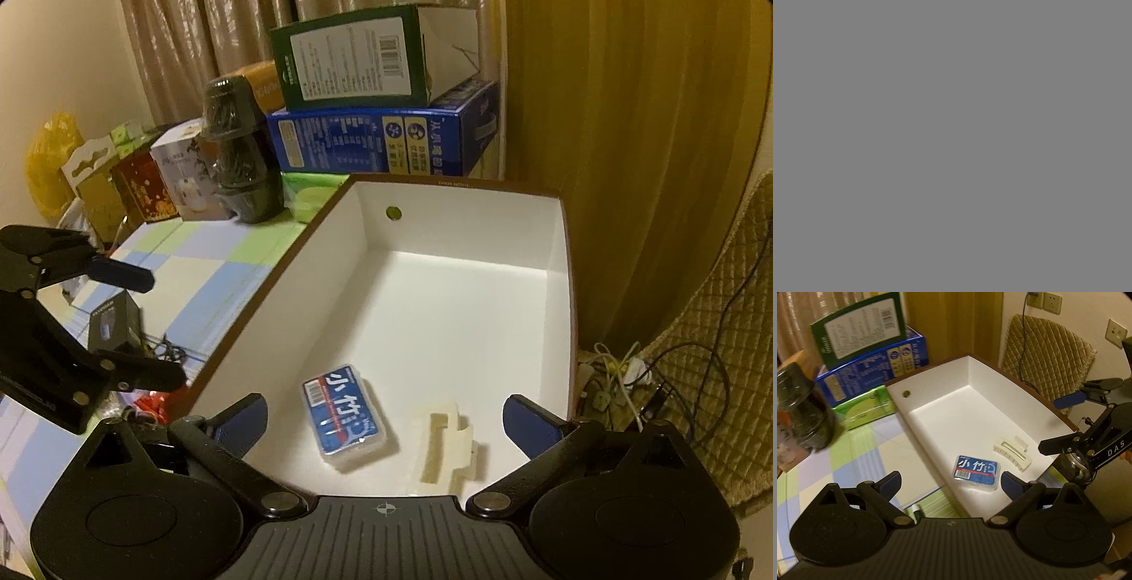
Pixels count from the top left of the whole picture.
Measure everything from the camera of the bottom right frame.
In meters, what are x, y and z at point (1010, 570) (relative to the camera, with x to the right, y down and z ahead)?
(0.017, 0.041, 0.035)

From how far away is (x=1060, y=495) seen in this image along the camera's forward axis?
2.73 inches

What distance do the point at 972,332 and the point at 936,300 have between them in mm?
219

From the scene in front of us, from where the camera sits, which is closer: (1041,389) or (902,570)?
(902,570)

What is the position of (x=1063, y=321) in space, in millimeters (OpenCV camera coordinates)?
(449, -460, 438)

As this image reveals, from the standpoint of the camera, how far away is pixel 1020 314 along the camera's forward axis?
562 mm

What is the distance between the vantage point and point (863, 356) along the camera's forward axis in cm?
29.6

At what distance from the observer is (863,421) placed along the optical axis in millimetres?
411

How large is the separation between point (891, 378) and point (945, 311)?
29.4 centimetres

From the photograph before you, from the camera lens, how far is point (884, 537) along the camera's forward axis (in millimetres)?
48

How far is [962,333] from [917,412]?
1.176 feet

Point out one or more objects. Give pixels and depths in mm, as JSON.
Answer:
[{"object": "hair clip", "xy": [1012, 452], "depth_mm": 327}, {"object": "floss box", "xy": [975, 472], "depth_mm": 291}, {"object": "white box", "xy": [932, 407], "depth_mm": 461}]

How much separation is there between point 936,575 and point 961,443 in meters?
0.352

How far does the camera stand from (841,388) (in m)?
0.316

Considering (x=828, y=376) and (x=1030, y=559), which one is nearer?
(x=1030, y=559)

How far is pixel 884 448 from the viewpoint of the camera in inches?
14.72

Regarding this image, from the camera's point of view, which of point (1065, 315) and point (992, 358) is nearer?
point (1065, 315)

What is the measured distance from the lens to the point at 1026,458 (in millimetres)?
309
